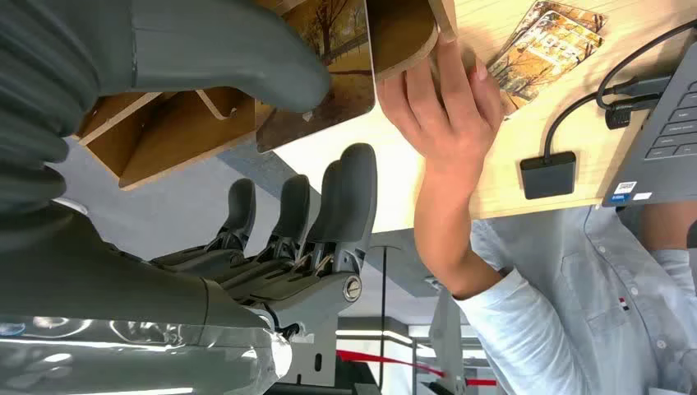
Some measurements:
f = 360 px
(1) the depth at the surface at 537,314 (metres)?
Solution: That's 0.600 metres.
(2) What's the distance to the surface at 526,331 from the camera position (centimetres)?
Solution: Somewhere near 59.4 centimetres.
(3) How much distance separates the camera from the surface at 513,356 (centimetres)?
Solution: 60.3 centimetres from the camera.
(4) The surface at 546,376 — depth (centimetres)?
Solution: Close to 59.3 centimetres.
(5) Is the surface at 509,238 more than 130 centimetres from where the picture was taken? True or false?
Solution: False.
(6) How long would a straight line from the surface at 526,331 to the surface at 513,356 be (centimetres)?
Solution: ~5.1 centimetres
